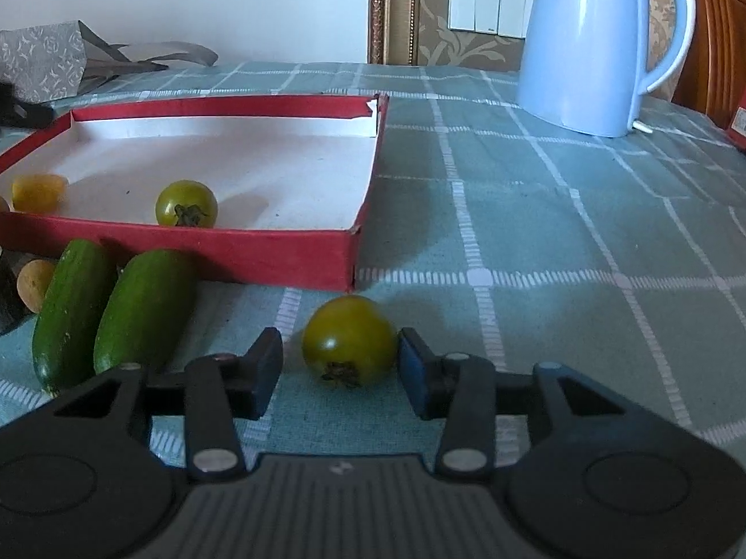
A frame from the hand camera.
breadth of the round green tomato at pixel [347, 337] ... 0.028 m
Distance (the round green tomato at pixel [347, 337], the cucumber at pixel [151, 304]) ... 0.082 m
camera depth of the round green tomato at pixel [347, 337] ... 0.126 m
